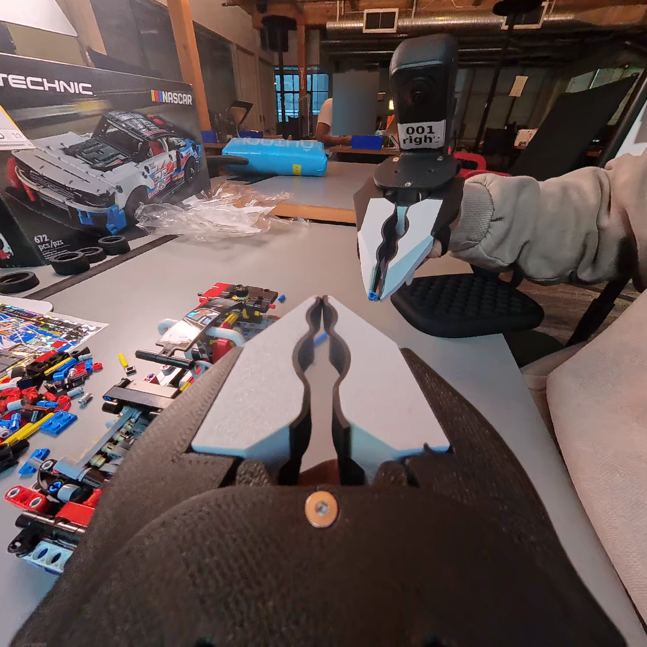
Is the point at (x=299, y=412) farther from the camera than the point at (x=644, y=554)? (yes/no)
Answer:
no
Camera-to-point at (x=248, y=571) range? Answer in a sentence.
Answer:
Along the camera's viewing axis, the point at (x=248, y=571) is 43 millimeters out.
Looking at this photo, would you say the point at (x=408, y=44) is nearer to the camera than the point at (x=460, y=1)? (yes/no)
Answer:
yes
Please report the distance between the lens and the point at (x=132, y=76). Answer in a sentence.
Answer:
Measured from the camera, the point at (x=132, y=76) is 471 millimeters away.
200 millimeters — is the point at (x=465, y=226) closer than that to the camera? (yes/no)
Answer:
no
Now find how far the point at (x=465, y=226) is from the point at (x=132, y=76). Answer in a sentence.
Answer:
distance from the point at (x=132, y=76) to the point at (x=465, y=226) is roughly 609 millimeters
